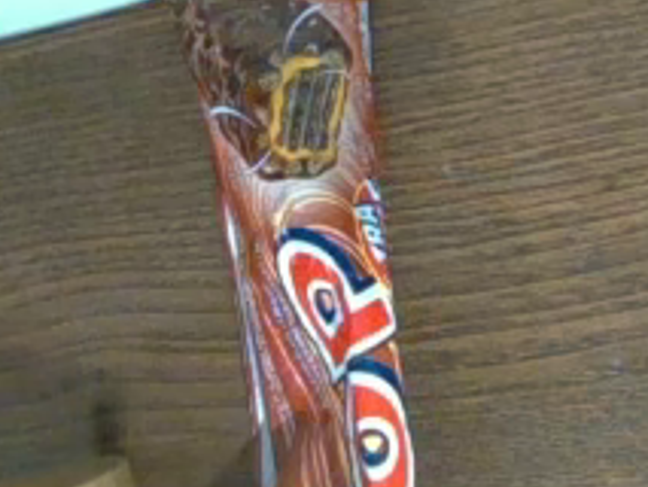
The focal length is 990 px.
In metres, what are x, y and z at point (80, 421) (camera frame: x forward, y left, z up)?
(0.268, 0.062, -0.046)

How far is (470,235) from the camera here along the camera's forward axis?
235 mm

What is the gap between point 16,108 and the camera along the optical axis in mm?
279

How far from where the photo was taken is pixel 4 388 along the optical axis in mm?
276

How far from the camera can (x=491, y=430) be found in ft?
0.758

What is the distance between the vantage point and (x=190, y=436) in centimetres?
25.7

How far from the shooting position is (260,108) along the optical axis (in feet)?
0.750

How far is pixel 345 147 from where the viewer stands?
0.741 ft

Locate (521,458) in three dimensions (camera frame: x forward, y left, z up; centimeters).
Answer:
(22.8, -4.6, -5.0)

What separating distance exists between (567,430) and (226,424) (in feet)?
0.279

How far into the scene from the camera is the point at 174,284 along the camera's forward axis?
26.0 cm

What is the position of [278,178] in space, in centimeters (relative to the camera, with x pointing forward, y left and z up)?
(22.5, 1.0, 1.5)

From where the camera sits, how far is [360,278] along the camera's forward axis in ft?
0.717

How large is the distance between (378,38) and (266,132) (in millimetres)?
41
